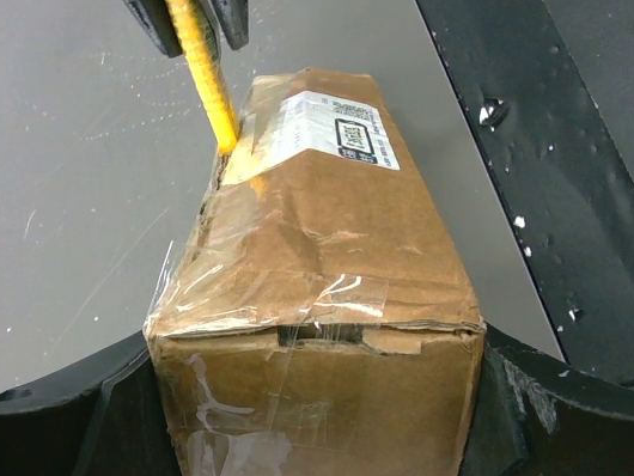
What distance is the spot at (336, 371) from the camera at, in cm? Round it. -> 9 centimeters
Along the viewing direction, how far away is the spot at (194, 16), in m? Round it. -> 0.15 meters
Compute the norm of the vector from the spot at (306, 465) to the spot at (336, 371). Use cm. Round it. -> 3 centimeters
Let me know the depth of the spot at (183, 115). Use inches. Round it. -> 17 inches
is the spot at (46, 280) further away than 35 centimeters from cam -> yes
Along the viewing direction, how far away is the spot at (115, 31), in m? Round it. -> 0.49 meters
